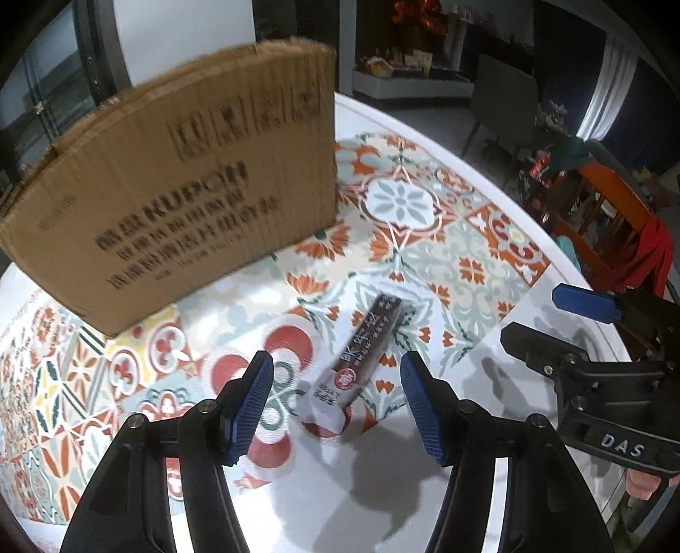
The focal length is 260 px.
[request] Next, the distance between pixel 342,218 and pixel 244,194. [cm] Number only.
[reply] 10.6
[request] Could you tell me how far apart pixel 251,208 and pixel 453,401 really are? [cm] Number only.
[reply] 15.4
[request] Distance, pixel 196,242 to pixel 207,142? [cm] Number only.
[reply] 7.0
